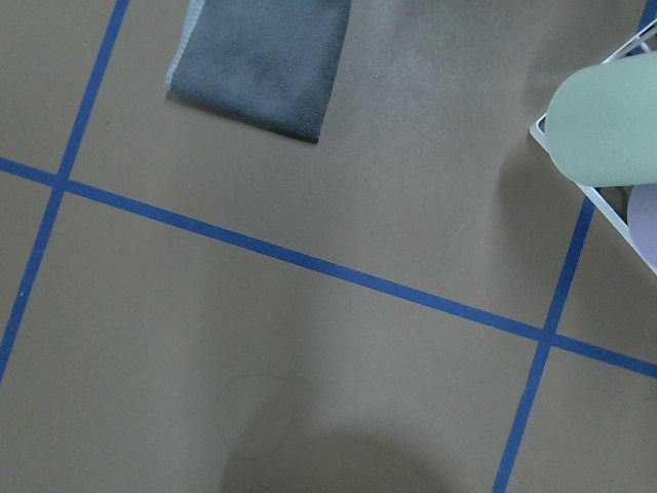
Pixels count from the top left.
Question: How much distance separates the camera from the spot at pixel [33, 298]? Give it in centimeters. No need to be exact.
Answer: 37 cm

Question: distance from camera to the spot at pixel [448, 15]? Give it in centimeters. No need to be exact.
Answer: 37 cm

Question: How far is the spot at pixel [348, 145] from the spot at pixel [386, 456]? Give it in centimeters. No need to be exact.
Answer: 24 cm

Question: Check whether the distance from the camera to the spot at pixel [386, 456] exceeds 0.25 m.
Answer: yes

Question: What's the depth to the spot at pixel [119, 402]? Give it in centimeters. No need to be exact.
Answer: 37 cm

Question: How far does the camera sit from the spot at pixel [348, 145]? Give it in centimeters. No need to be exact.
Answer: 37 cm

